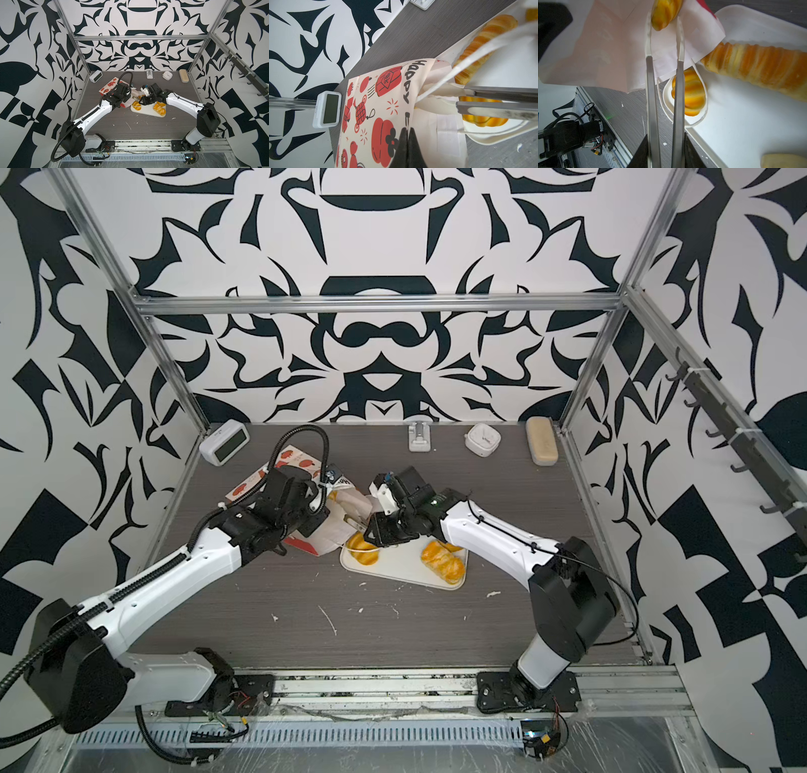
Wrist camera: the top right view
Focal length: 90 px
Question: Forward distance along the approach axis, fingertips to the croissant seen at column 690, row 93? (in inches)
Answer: 2.9 in.

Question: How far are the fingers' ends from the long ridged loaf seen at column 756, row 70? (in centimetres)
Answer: 15.2 cm.

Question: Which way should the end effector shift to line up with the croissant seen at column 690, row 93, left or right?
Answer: Right.

